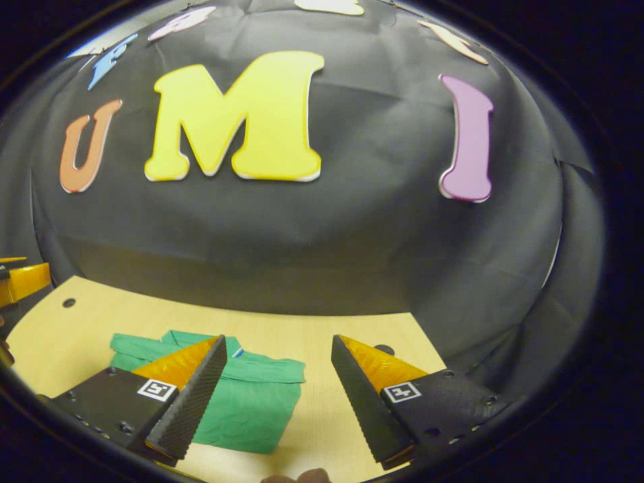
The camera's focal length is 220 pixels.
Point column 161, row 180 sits 31 centimeters from the camera.
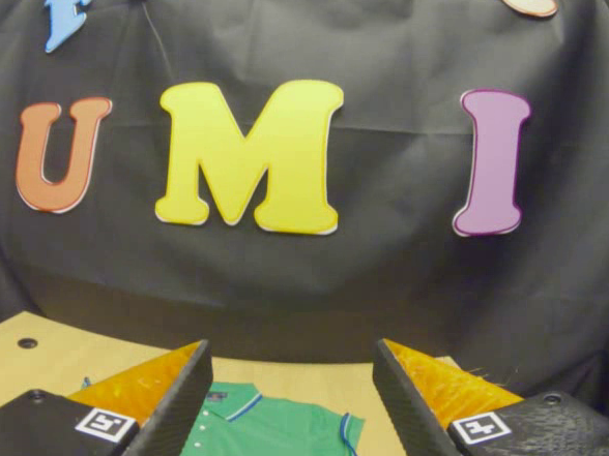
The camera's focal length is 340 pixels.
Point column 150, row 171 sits 59 centimeters from the camera.
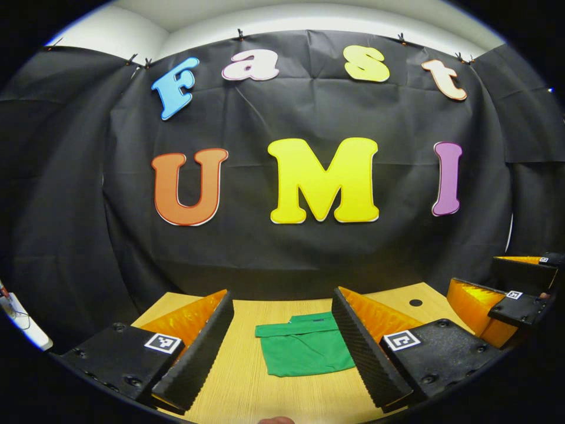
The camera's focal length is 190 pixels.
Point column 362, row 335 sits 7 centimeters from the camera.
